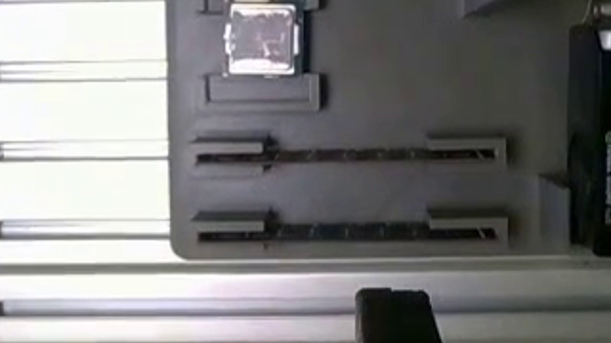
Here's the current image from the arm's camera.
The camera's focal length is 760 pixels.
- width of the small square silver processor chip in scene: 3.4 cm
